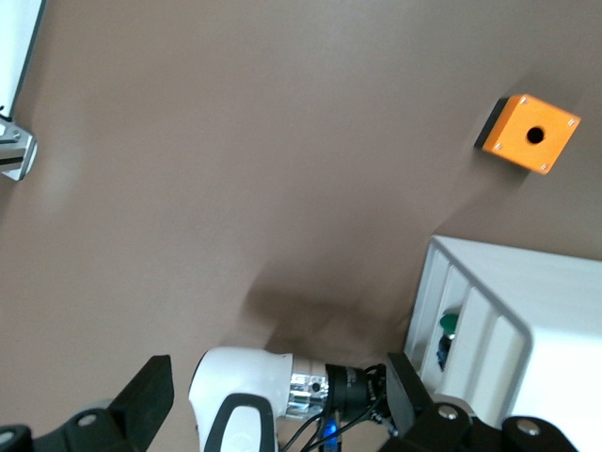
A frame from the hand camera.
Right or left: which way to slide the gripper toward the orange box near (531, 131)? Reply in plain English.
Pretty sure it's right.
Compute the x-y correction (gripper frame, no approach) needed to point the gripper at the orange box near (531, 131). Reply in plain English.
The gripper should go 0.296 meters to the right and 0.145 meters up.
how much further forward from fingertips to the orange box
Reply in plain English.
The orange box is 0.297 meters ahead.
